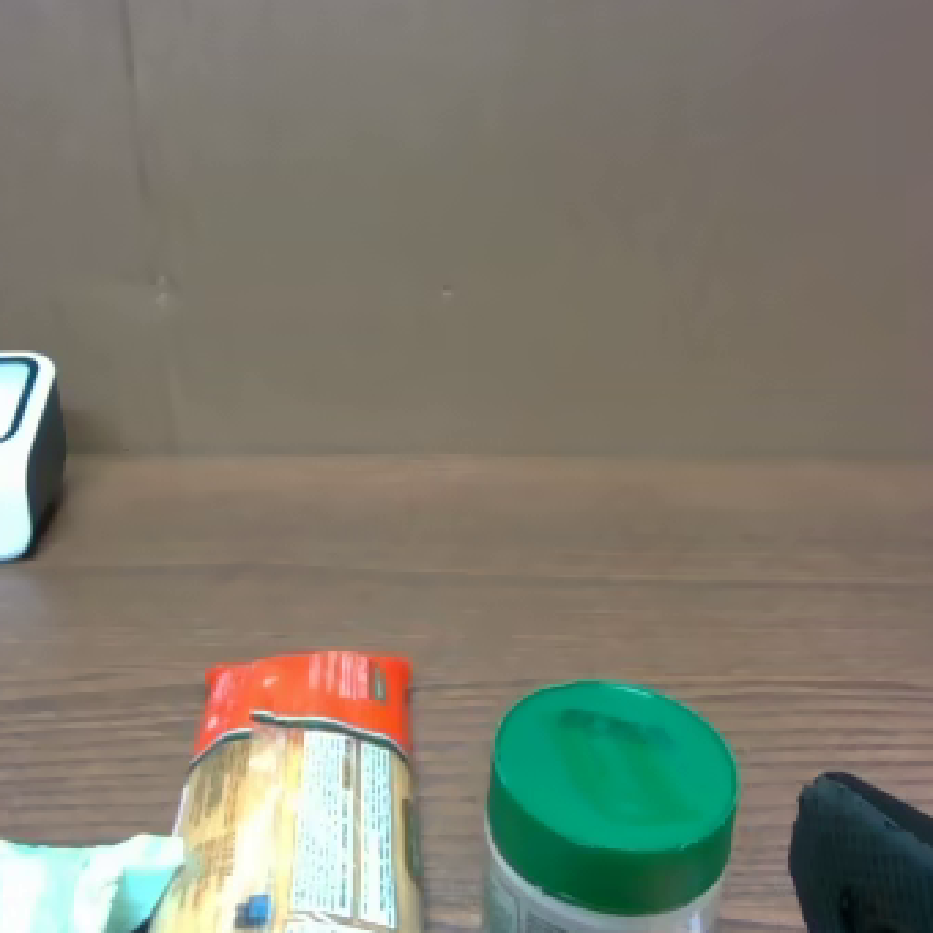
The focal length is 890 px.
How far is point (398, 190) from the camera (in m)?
0.560
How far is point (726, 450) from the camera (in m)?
0.621
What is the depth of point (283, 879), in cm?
26.5
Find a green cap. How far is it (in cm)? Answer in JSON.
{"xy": [614, 775], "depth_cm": 23.5}
